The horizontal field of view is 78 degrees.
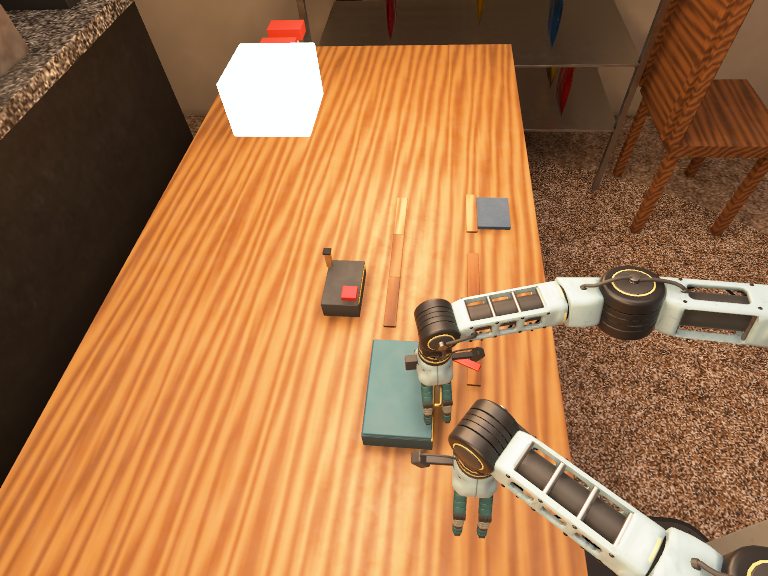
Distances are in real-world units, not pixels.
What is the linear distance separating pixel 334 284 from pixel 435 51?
1273 millimetres

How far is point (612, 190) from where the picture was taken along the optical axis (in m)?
2.708

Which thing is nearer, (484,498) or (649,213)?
(484,498)

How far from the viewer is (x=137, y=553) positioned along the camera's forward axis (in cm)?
86.8

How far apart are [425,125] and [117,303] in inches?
43.20

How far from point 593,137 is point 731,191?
822 mm

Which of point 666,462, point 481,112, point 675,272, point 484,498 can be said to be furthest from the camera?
point 675,272

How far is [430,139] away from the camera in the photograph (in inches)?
62.11

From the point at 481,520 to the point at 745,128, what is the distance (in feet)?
7.444

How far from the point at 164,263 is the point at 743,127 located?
7.922 ft

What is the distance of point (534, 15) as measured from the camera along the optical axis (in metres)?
2.490

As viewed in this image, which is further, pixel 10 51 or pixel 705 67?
pixel 705 67

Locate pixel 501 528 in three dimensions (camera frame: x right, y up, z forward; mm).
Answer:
(212, -435, 860)

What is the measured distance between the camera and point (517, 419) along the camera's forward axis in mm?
981

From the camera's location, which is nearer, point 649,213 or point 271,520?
point 271,520

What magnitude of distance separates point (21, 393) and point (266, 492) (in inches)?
35.99

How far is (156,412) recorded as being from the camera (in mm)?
1035

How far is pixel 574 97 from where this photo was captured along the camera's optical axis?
8.554 ft

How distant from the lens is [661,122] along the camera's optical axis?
2.128 m

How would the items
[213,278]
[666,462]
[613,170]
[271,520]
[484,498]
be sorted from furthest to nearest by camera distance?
[613,170]
[666,462]
[213,278]
[271,520]
[484,498]

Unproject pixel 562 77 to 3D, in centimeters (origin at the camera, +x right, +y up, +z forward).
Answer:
(88.0, 103.7, 234.3)

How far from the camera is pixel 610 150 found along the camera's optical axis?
98.45 inches

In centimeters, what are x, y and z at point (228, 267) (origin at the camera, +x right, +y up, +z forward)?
(-41.9, 5.5, 128.1)
